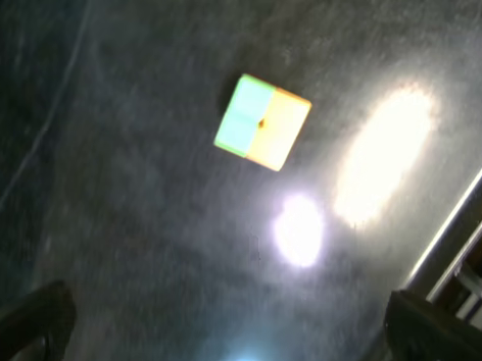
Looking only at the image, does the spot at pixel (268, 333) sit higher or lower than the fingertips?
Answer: lower
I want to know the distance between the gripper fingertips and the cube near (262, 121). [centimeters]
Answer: 16.1 centimeters
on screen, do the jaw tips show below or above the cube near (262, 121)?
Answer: below
